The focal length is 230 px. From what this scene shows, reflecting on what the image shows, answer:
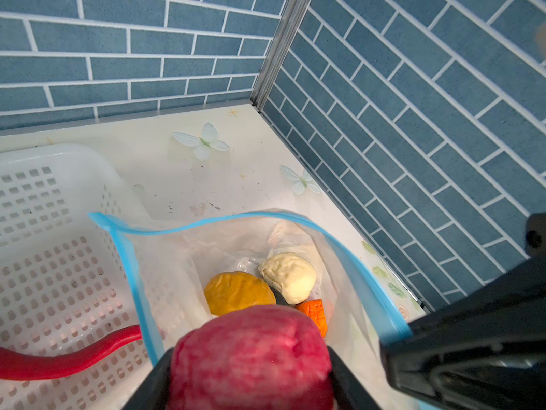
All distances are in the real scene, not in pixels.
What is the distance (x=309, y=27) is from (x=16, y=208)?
0.62 metres

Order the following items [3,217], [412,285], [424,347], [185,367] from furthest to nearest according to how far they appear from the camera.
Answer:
[412,285] > [3,217] > [424,347] > [185,367]

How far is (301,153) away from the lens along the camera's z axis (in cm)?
68.8

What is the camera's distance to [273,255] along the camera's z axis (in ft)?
1.16

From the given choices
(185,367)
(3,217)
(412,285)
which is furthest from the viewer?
(412,285)

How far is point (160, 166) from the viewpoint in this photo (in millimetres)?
397

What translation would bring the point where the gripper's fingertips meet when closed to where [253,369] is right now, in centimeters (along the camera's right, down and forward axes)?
(0.5, -1.0, -2.1)

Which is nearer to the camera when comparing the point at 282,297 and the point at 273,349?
the point at 273,349

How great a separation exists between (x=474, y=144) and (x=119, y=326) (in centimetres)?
61.5

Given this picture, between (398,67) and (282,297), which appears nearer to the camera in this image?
(282,297)

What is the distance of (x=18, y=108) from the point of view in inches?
12.51

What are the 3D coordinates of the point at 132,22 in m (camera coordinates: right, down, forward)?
(-0.219, -0.263, 0.354)

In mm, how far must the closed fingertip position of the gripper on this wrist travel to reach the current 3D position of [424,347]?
74

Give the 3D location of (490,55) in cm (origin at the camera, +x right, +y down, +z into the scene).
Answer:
(33.0, -21.2, 41.4)

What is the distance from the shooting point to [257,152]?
1.791 feet

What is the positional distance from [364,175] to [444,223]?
182 mm

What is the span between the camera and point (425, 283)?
577 millimetres

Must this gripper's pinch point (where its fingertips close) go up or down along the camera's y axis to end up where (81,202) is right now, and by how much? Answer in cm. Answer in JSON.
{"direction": "up", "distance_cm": 6.2}

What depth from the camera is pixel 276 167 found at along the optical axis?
0.55 m

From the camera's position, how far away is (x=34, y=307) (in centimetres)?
21.8

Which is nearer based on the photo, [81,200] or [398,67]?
[81,200]

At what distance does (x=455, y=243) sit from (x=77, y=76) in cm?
75.3

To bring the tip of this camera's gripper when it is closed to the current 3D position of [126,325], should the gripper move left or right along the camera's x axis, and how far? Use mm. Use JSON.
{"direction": "left", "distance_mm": 167}

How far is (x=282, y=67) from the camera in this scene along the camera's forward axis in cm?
64.1

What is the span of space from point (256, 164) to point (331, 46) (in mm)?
293

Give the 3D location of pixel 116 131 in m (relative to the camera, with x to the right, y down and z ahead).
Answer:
(-0.283, -0.122, 0.393)

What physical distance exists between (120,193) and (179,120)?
0.967 ft
